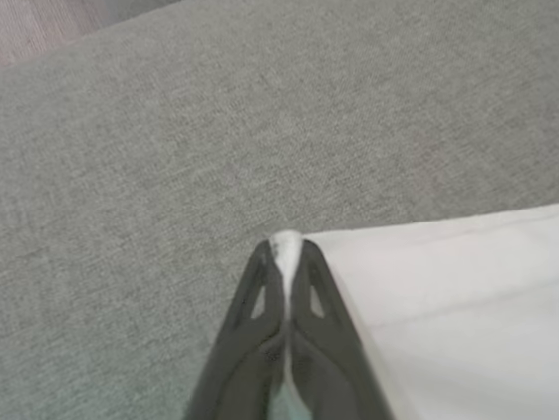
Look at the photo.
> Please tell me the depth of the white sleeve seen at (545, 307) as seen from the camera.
Looks like 4.8 inches.
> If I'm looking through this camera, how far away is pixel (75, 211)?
Pixel (75, 211) sits about 5.9 inches away.
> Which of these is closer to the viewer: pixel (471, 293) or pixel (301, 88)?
I'd say pixel (471, 293).
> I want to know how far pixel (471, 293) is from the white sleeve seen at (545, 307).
Just about 0.7 inches.
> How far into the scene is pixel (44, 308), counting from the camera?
Close to 5.4 inches.
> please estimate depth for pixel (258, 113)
About 6.5 inches.
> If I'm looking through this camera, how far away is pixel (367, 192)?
The depth is 5.8 inches.
